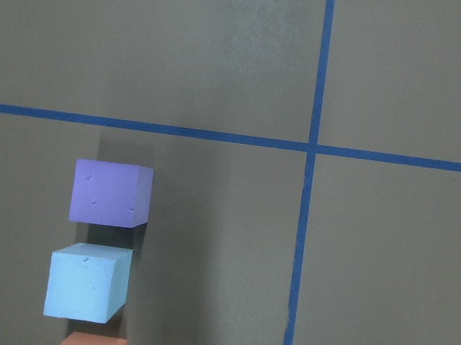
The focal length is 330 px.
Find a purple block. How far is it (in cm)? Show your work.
Pixel: (111, 193)
Opposite edges: (73, 189), (150, 199)
Apparent size = sqrt((150 - 73)**2 + (199 - 189)**2) = 78 px
Physical size ~ 7.9 cm
Distance = focal length * physical size / apparent size = 330 * 7.9 / 78 = 33.4 cm
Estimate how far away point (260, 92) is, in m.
0.381
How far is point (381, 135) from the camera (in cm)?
37.7
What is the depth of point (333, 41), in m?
0.383
